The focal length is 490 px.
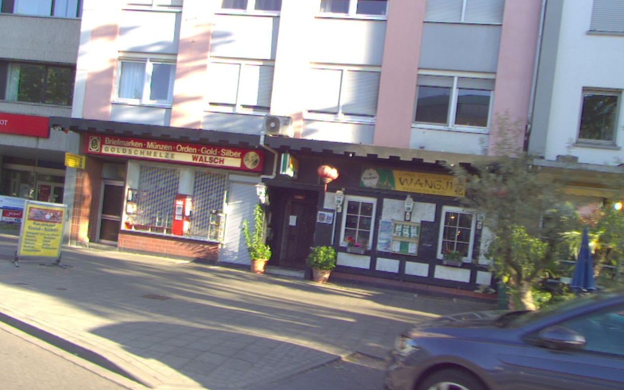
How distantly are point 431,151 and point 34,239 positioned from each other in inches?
405

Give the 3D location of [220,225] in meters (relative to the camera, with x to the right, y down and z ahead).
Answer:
(-2.81, 0.93, 15.20)

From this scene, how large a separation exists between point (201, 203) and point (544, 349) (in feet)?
45.6

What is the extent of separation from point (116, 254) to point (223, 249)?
346 cm

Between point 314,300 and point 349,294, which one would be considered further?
point 349,294

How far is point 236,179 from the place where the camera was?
15.2m

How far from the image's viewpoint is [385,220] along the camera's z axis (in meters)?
14.1

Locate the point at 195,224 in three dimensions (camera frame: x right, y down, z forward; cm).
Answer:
(-375, 93, 1591)

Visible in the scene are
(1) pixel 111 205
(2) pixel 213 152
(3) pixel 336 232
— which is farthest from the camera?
(1) pixel 111 205

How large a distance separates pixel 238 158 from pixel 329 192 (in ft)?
9.81

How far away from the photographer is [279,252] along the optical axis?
15744 mm

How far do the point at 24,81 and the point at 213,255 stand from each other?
68.7 feet

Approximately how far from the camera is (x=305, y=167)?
581 inches

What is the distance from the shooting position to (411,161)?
42.8 ft

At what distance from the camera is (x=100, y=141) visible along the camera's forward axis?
16289 mm

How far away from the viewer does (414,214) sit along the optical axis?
1383 cm

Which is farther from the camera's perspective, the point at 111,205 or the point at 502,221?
the point at 111,205

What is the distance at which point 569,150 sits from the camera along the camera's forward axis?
213 inches

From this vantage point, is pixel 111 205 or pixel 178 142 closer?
pixel 178 142

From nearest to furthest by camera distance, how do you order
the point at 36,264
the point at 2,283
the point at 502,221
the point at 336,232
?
the point at 502,221 < the point at 2,283 < the point at 36,264 < the point at 336,232

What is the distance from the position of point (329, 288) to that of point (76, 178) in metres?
9.45

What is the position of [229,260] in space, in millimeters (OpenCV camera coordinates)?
(-2570, 1974, 15193)

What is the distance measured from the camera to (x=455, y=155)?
12.4m
